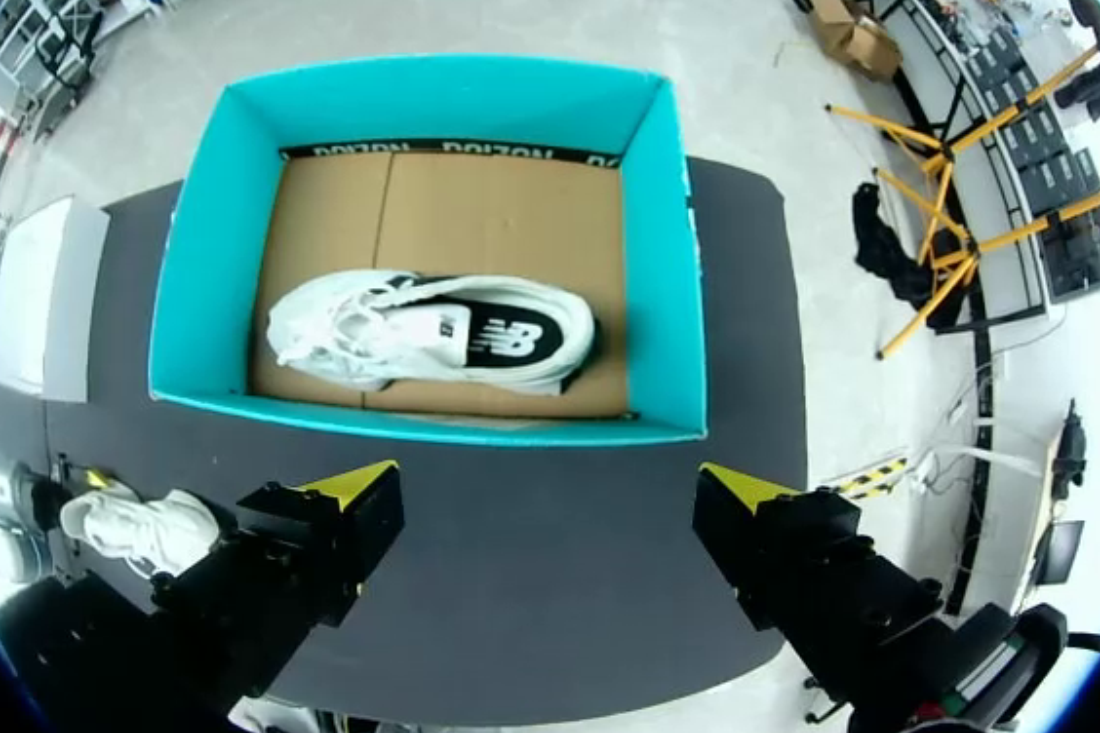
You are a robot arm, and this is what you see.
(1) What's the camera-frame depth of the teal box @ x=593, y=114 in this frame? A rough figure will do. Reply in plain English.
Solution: The teal box @ x=593, y=114 is at a depth of 34 centimetres.
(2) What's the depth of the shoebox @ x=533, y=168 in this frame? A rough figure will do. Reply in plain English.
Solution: The shoebox @ x=533, y=168 is at a depth of 42 centimetres.
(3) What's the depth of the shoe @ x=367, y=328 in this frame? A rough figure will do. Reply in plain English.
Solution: The shoe @ x=367, y=328 is at a depth of 29 centimetres.
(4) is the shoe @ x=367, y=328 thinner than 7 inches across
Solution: yes
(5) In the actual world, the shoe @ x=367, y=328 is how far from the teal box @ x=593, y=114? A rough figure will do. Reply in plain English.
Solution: Straight-line distance, the shoe @ x=367, y=328 to the teal box @ x=593, y=114: 27 centimetres.
